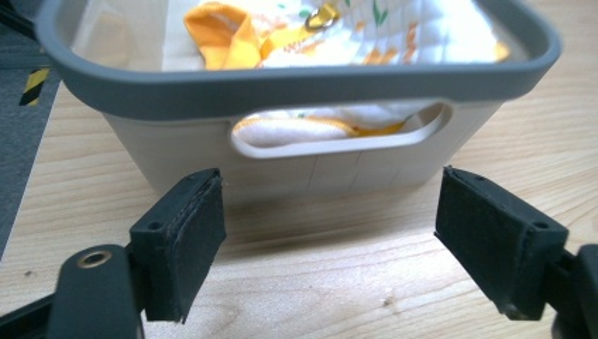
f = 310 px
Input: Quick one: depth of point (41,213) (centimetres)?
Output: Somewhere near 15.1 centimetres.
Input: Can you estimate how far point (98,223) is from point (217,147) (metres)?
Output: Estimated: 0.086 metres.
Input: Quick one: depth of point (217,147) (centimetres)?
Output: That's 11.5 centimetres.
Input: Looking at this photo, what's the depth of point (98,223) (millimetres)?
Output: Close to 151 millimetres.
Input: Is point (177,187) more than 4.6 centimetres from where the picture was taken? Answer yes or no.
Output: Yes.
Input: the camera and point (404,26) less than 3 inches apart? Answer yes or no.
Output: No.
